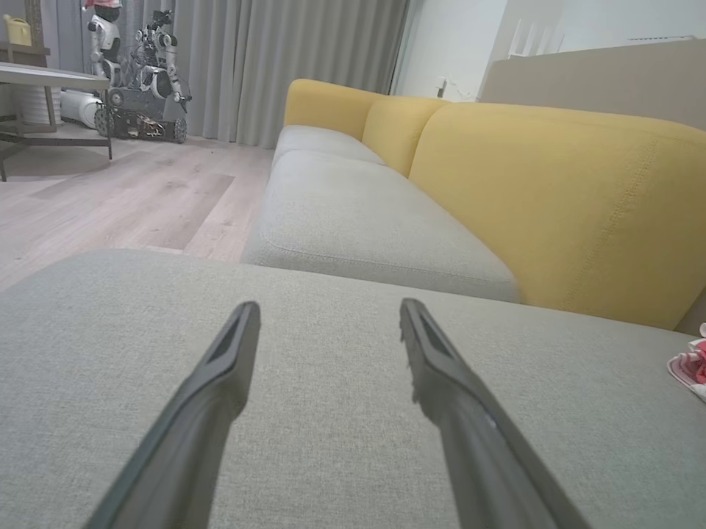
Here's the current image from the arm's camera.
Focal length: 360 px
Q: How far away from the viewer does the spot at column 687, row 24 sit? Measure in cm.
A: 111.6 centimeters.
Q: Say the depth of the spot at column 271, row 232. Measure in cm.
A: 68.8 centimeters.
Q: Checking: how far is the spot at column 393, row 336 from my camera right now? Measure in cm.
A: 37.2 centimeters.
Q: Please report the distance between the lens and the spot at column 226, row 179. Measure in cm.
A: 224.9 centimeters.
